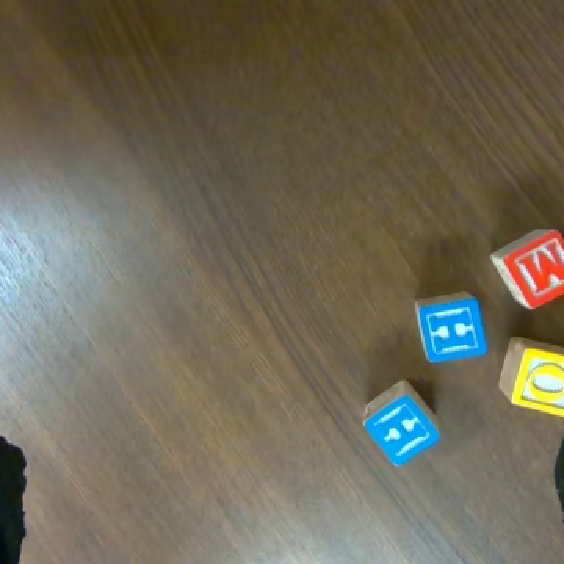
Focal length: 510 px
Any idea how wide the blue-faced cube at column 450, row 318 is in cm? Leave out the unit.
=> 3.1
